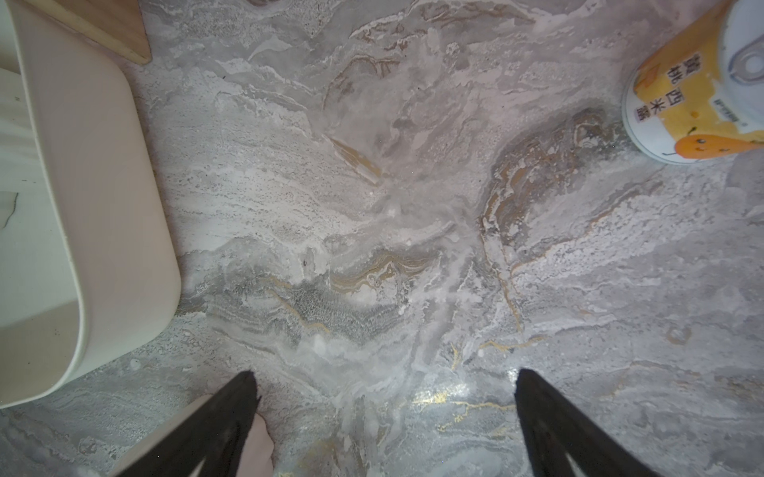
- finger alignment to the yellow tin can: 6.1 in right and 3.4 in up.
